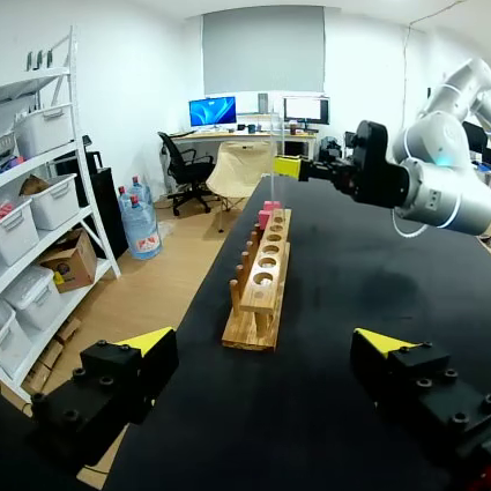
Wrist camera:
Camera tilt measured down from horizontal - 32 degrees
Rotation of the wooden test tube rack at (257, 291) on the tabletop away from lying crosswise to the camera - 76 degrees
